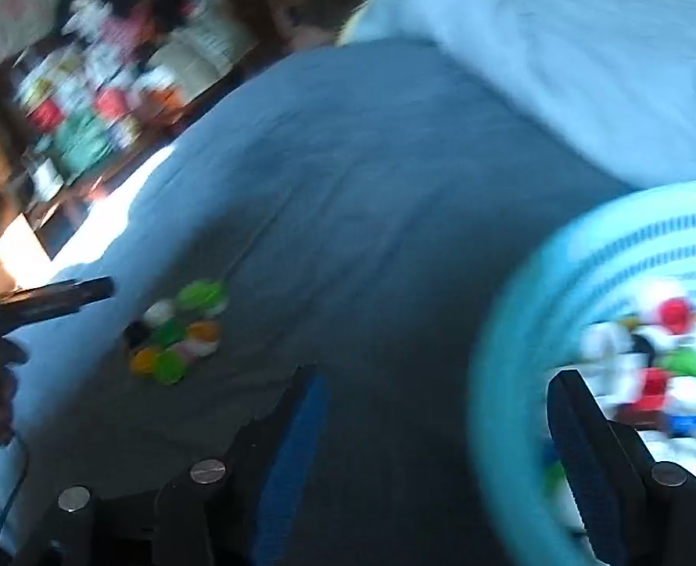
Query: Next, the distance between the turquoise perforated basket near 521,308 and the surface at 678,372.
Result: They're about 12.6 cm apart.
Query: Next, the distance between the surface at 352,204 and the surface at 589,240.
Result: They're about 34.8 cm apart.
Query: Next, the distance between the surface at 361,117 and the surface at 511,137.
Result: They're about 29.3 cm apart.
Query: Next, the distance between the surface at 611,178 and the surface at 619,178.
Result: They're about 1.0 cm apart.
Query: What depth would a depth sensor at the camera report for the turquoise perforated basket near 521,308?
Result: It's about 26.7 cm away.
